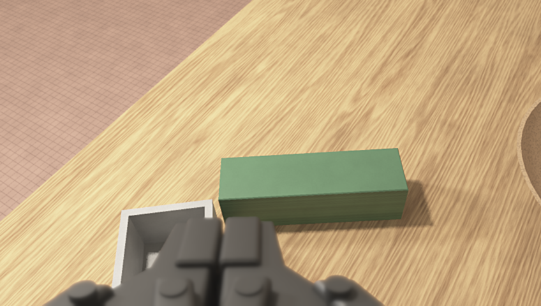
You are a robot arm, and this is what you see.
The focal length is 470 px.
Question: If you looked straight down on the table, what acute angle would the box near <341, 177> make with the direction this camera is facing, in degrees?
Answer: About 86 degrees.

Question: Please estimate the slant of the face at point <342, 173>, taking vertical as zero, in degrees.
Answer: About 90 degrees.

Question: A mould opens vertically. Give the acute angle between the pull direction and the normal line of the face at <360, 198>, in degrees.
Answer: About 90 degrees.

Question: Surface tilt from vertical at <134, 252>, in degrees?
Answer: About 0 degrees.

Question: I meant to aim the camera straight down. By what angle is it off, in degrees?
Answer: About 40 degrees.

